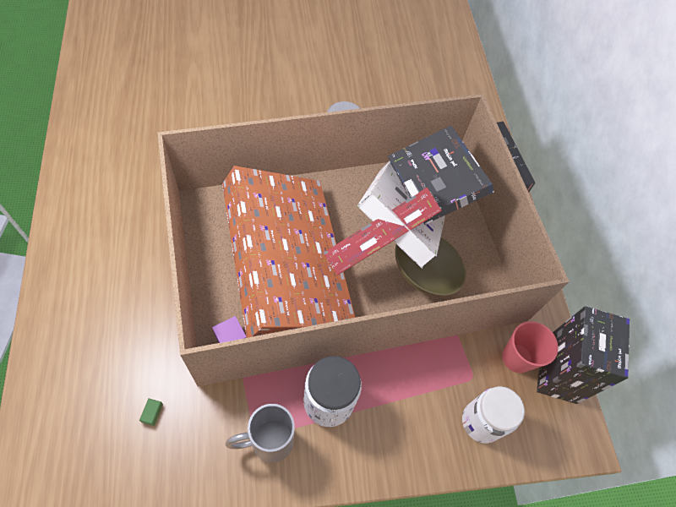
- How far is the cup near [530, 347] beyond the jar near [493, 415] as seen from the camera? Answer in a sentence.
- Relative to the camera, the cup near [530, 347] is deeper than the jar near [493, 415] by 15.5 cm.
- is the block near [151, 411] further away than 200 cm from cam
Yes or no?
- No.
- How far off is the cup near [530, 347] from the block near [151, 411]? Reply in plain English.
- Straight-line distance, the block near [151, 411] to the cup near [530, 347]: 64.8 cm.
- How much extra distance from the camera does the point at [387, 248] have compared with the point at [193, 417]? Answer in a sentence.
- Along the viewing axis, the point at [387, 248] lies beyond the point at [193, 417] by 17.4 cm.
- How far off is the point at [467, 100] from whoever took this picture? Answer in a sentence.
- Looking through the camera, the point at [467, 100] is about 104.5 cm away.
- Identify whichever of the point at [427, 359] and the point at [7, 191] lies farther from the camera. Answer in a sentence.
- When the point at [427, 359] and the point at [7, 191] are compared by camera distance, the farther is the point at [7, 191].
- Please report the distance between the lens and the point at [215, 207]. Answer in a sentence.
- The point at [215, 207] appears at a camera distance of 107.7 cm.
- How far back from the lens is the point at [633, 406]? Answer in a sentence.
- From where the picture was taken, the point at [633, 406] is about 111.2 cm away.
